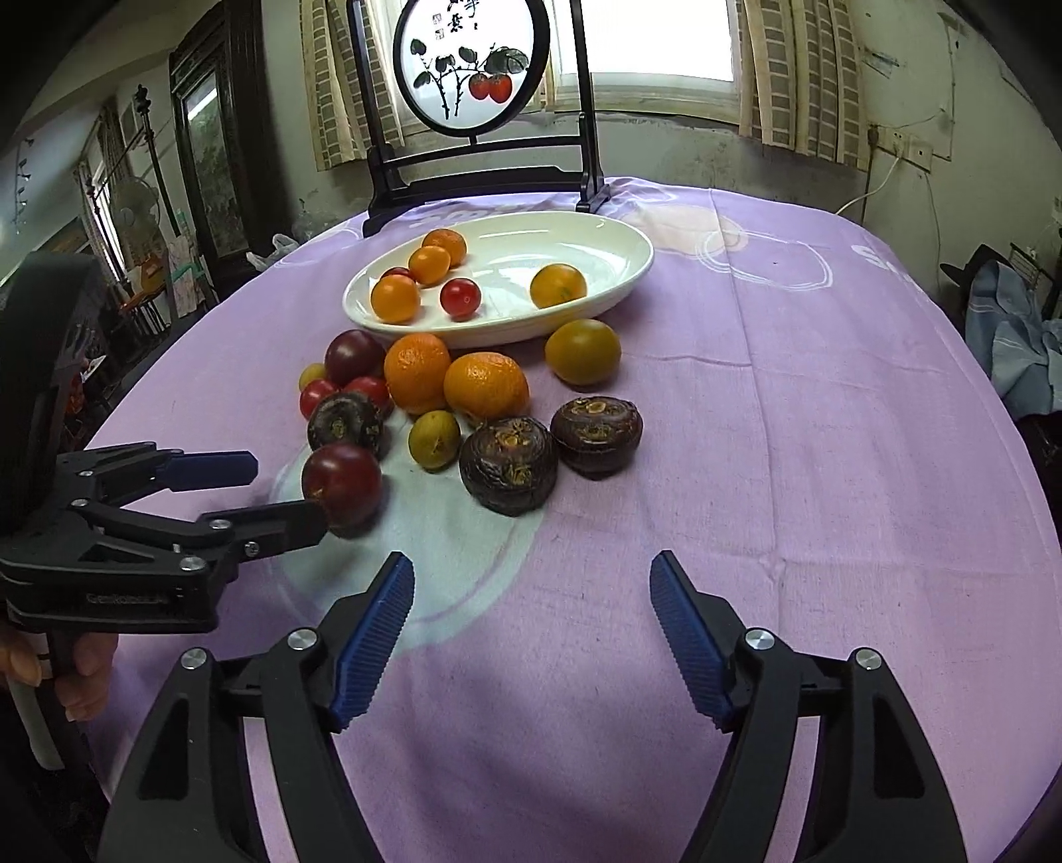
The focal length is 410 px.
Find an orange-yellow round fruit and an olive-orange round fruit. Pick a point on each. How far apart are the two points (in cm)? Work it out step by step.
Orange-yellow round fruit: at (484, 385), depth: about 18.7 cm
Olive-orange round fruit: at (396, 298), depth: about 27.1 cm
Difference across the image: about 11.1 cm
Depth difference = 27.1 - 18.7 = 8.4 cm
Total distance = sqrt(difference across the image^2 + depth difference^2) = sqrt(11.1^2 + 8.4^2) = 13.9 cm
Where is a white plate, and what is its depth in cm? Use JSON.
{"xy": [510, 247], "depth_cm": 37.2}
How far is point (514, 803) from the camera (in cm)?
9.6
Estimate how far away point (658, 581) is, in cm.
11.0
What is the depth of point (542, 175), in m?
0.47
